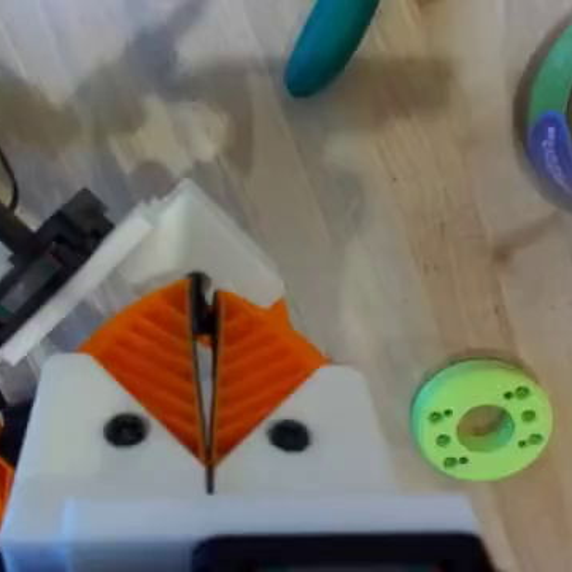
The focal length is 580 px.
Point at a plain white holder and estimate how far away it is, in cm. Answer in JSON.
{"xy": [180, 231], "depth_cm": 20.4}
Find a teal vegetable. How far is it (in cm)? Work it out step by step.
Position in the image: (334, 38)
Opposite edges: (301, 32), (351, 55)
Size in the image = √((351 - 301)² + (55 - 32)²) = 55 px
Actual size ≈ 3.0 cm
Depth = focal length · actual size / size in the image = 580 · 3.0 / 55 = 31.6 cm
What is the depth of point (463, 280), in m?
0.381
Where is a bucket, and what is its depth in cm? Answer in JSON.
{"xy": [550, 97], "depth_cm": 29.2}
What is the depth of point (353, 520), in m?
0.107
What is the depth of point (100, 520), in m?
0.106
